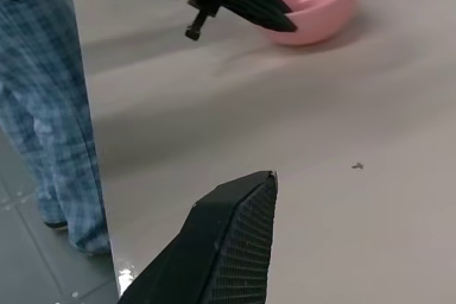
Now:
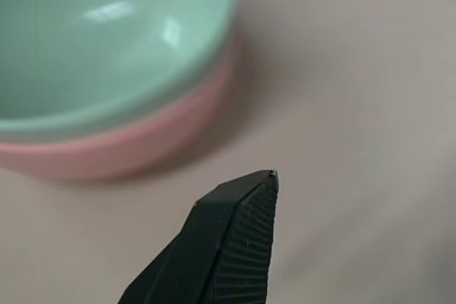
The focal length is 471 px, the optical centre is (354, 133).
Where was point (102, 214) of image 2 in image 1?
[359, 281]
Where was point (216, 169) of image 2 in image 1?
[443, 258]
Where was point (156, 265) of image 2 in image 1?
on the gripper
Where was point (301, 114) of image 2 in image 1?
out of view
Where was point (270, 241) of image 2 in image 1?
on the gripper
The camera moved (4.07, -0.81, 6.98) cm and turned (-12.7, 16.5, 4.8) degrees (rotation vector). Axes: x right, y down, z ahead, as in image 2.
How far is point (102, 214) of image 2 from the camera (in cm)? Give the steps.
Same point in image 1: (359, 281)
Lens distortion: small
Corrected for the turn = (359, 281) rotated by (12.7, -16.5, -4.8) degrees = (231, 180)
Disparity in x = 231 − 102 = 129 px
Pixels from centre = 231 − 354 = -123 px
Depth = (focal length × move right − pixels from centre × move ahead) / disparity = (471 × 4.07 − (-123) × 6.98) / 129 = (1916.97 − (-858.54)) / 129 = 2775.51 / 129 = 21.5 cm
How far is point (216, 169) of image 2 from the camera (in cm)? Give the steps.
Same point in image 1: (443, 258)
Lens distortion: small
Corrected for the turn = (443, 258) rotated by (12.7, -16.5, -4.8) degrees = (311, 147)
Disparity in x = 311 − 216 = 95 px
Pixels from centre = 311 − 354 = -43 px
Depth = (focal length × move right − pixels from centre × move ahead) / disparity = (471 × 4.07 − (-43) × 6.98) / 95 = (1916.97 − (-300.14)) / 95 = 2217.11 / 95 = 23.3 cm
